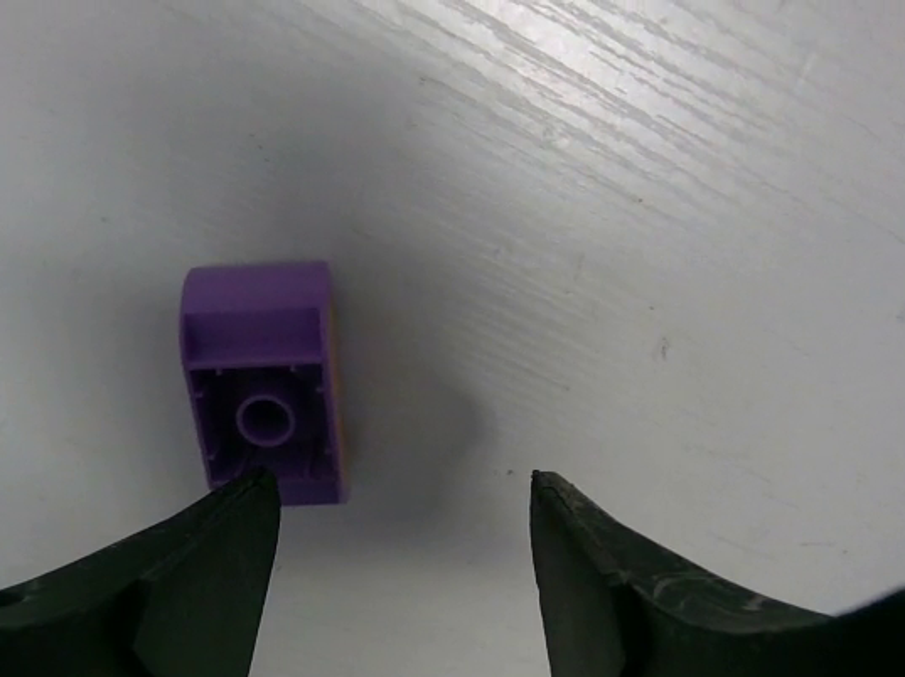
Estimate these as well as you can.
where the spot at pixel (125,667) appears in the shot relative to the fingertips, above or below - below
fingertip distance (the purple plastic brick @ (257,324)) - 4.7 centimetres
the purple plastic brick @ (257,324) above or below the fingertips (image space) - above
